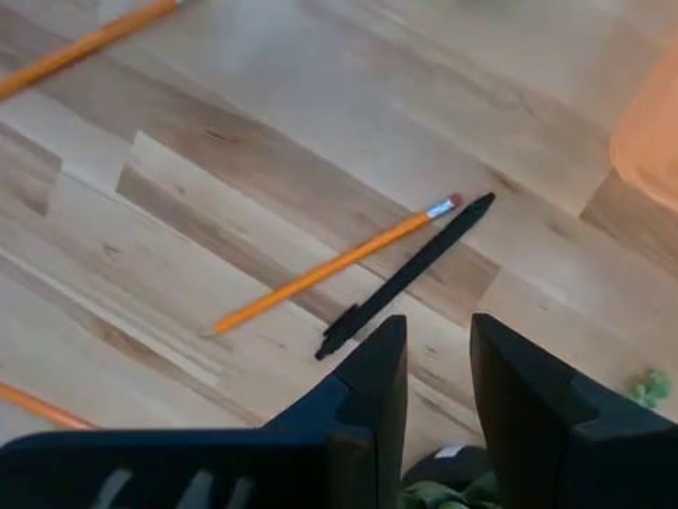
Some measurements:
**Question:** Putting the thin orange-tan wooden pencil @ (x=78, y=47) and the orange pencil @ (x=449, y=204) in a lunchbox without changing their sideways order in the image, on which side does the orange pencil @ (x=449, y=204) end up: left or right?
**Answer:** right

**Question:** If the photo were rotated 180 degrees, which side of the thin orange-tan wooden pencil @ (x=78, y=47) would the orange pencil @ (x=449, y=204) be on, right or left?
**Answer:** left

